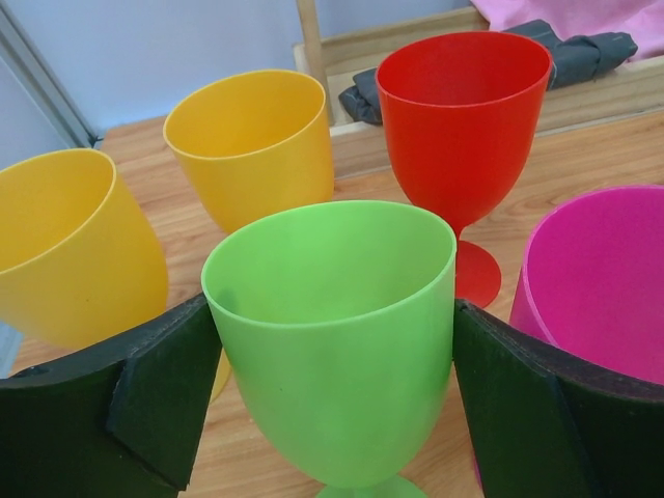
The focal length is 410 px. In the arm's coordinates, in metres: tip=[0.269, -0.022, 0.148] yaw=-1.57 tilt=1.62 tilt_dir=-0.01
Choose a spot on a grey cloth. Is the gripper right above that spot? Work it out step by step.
Grey cloth: pixel (582, 57)
Spot straight below the gripper: (374, 434)
Gap right in the picture ≈ 0.202 m
Gap up in the picture ≈ 0.278 m
Picture right, in the arm's axes = (cos(yaw), sin(yaw)) = (cos(-1.57), sin(-1.57)) = (0.001, -1.000)
Picture up, in the arm's axes = (-sin(yaw), cos(yaw)) = (1.000, 0.001)
Move = gap right · picture right + gap up · picture up = 0.202 · (0.001, -1.000) + 0.278 · (1.000, 0.001) = (0.278, -0.202) m
Target = tip + move = (0.269, -0.022) + (0.278, -0.202) = (0.547, -0.224) m
Length of the move = √(0.278² + (-0.202)²) = 0.344 m
Lined up (within 0.02 m)? 0.344 ≥ 0.02, so no
